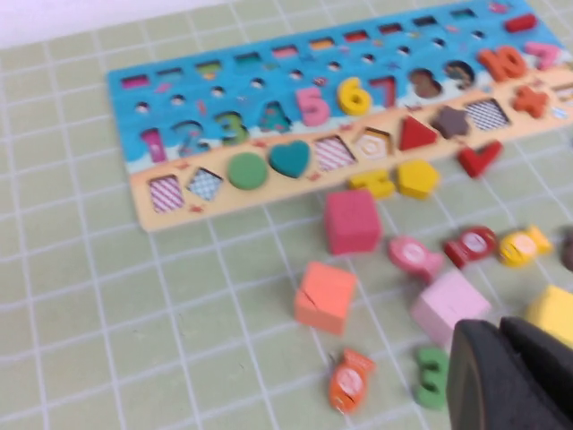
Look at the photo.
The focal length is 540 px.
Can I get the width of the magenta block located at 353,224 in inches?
1.7 inches

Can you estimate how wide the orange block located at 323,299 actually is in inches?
1.5 inches

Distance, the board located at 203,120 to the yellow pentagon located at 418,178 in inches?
8.0 inches

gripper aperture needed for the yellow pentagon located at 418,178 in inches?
1.4 inches

